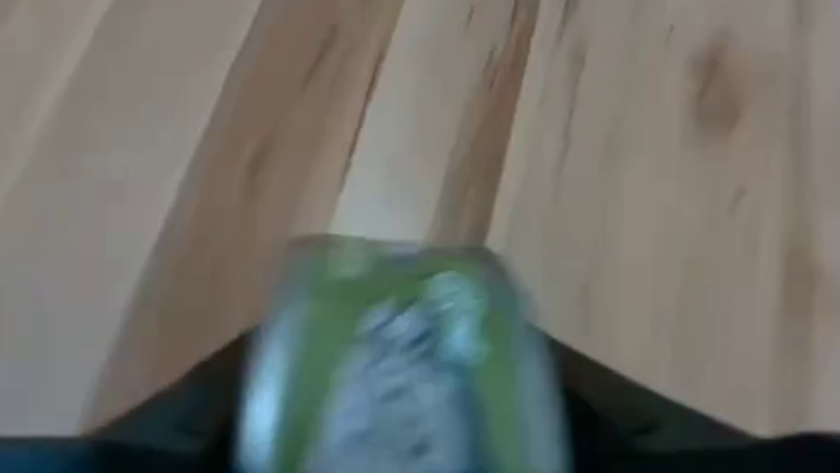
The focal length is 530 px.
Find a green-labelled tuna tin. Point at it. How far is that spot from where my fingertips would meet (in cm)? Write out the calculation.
Where the fingertips would meet: at (391, 334), depth: about 11.0 cm
Green-labelled tuna tin: at (402, 434), depth: about 7.7 cm
Ahead = object depth - fingertip depth = 7.7 - 11.0 = -3.3 cm
Right of the fingertips: about -0.1 cm
Down from the fingertips: about 0.9 cm
Straight-line distance = sqrt(ahead^2 + right^2 + down^2) = sqrt((-3.3)^2 + (-0.1)^2 + 0.9^2) = 3.4 cm
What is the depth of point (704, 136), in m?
0.167
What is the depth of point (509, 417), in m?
0.080
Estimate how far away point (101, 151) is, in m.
0.149
